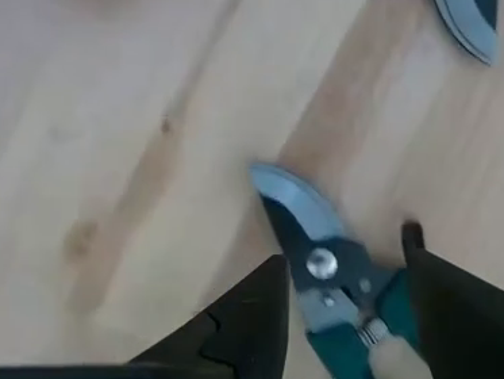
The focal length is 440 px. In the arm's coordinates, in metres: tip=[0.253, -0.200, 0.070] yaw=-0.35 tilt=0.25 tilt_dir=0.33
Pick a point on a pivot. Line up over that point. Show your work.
Pivot: pixel (322, 265)
Where the gripper would land: (295, 205)
Error right in the picture ~ 0.010 m
Error up in the picture ~ -0.025 m
Picture right, in the arm's axes = (cos(yaw), sin(yaw)) = (cos(-0.35), sin(-0.35)) = (0.939, -0.343)
Picture up, in the arm's axes = (-sin(yaw), cos(yaw)) = (0.343, 0.939)
Move = error right * picture right + error up * picture up = 0.010 * (0.939, -0.343) + (-0.025) * (0.343, 0.939) = (0.001, -0.027) m
Goal = tip + move = (0.253, -0.200) + (0.001, -0.027) = (0.254, -0.227) m
Distance to move = sqrt(0.001**2 + (-0.027)**2) = 0.027 m
Already lined up (within 0.02 m)? 0.027 >= 0.02, so no
